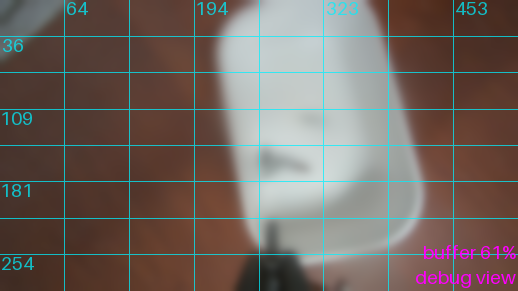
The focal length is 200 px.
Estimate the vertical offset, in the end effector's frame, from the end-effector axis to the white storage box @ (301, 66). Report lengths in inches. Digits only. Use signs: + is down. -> -1.9
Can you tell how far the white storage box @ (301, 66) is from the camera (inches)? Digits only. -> 10.7
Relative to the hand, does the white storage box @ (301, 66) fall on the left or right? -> right
